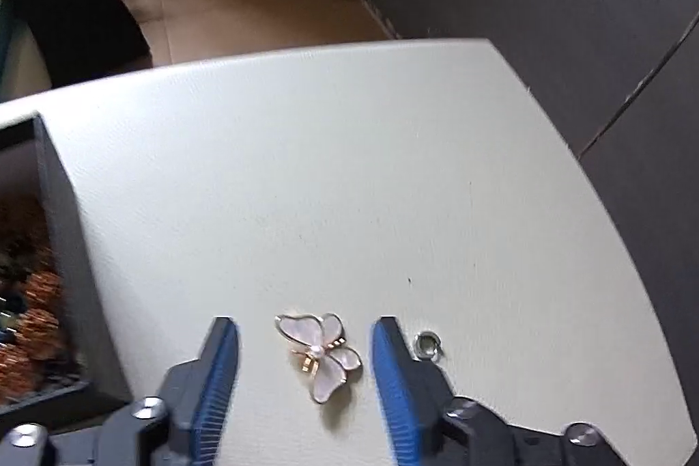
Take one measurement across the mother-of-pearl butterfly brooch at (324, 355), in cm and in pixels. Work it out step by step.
Actual size ~ 3.5 cm
Edge pixels: (304, 314), (340, 386)
Size in the image = sqrt((340 - 304)**2 + (386 - 314)**2) = 80 px
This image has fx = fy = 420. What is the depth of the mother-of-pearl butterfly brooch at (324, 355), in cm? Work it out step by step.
Depth = focal length * actual size / size in the image = 420 * 3.5 / 80 = 18.4 cm
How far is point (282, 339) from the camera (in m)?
0.175
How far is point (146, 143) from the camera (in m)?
0.214
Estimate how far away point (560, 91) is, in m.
0.577
